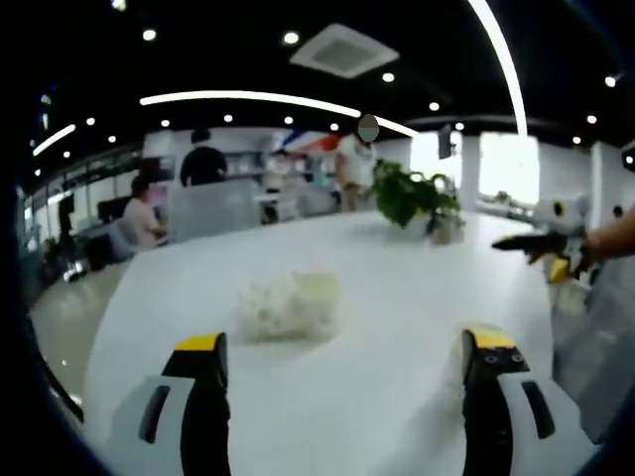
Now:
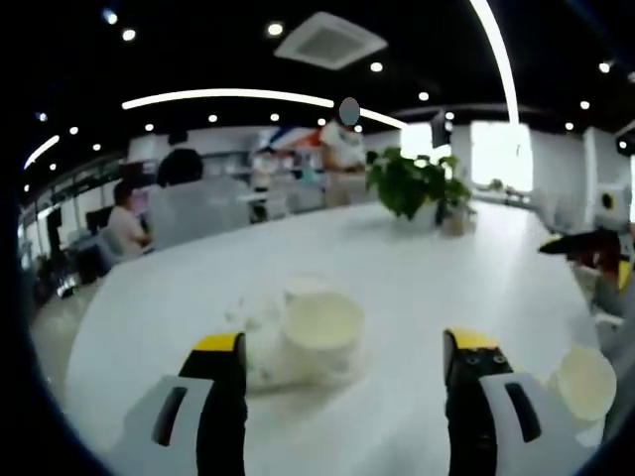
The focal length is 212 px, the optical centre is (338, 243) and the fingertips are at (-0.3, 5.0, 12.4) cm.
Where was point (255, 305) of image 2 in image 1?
[263, 294]
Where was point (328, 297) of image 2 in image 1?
[329, 289]
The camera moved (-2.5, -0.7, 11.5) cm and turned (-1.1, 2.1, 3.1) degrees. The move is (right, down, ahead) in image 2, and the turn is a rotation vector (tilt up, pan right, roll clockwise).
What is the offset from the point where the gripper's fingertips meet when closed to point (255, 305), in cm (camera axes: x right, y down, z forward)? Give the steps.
Match in image 1: (263, 294)
Lens distortion: too large to triangulate
Depth by eye ≈ 23.4 cm
Right of the camera ≈ -10.1 cm
Down from the camera ≈ 7.5 cm
From the fingertips = (right, down, depth) − fingertips = (-10.1, 7.5, 23.4) − (-0.3, 5.0, 12.4) = (-9.8, 2.5, 11.0) cm
Between the fingers? no
